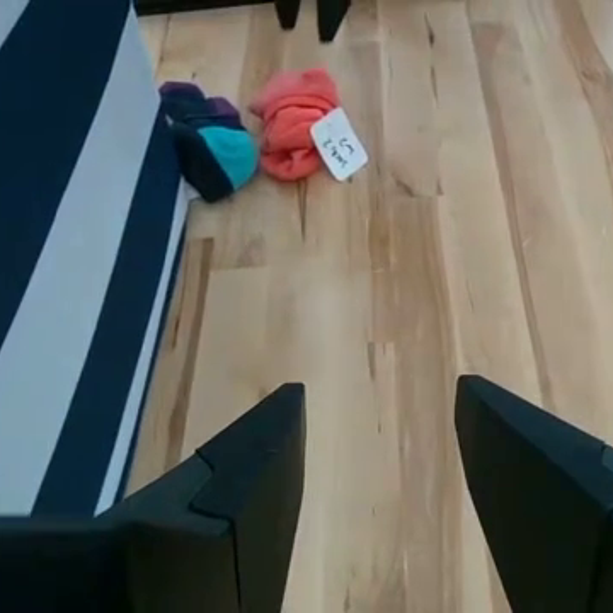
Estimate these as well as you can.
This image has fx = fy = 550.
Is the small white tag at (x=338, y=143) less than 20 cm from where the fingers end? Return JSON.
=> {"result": false}
